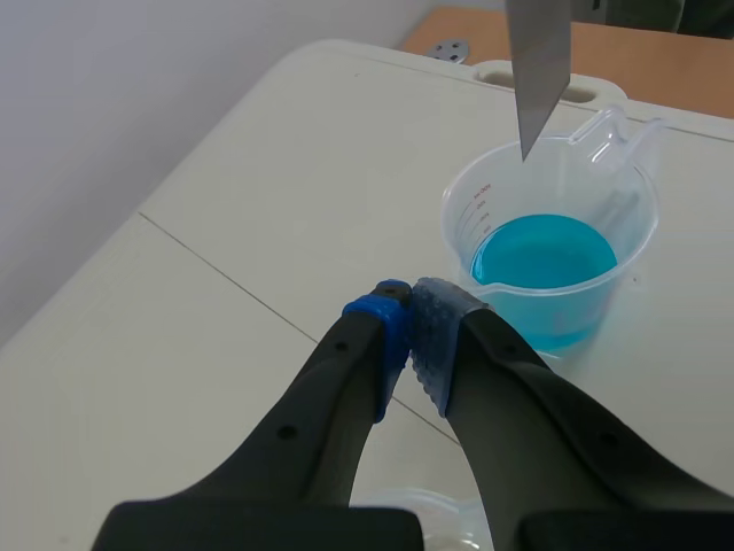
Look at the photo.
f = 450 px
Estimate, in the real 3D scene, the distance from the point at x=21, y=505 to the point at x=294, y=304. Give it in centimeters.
23.8 cm or so.

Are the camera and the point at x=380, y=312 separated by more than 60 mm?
Yes

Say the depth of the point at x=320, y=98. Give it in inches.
Estimated at 17.1 in.

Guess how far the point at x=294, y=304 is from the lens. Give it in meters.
Depth: 0.325 m.

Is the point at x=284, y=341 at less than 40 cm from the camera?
Yes

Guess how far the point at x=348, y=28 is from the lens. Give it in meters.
The camera is 0.728 m from the point at x=348, y=28.

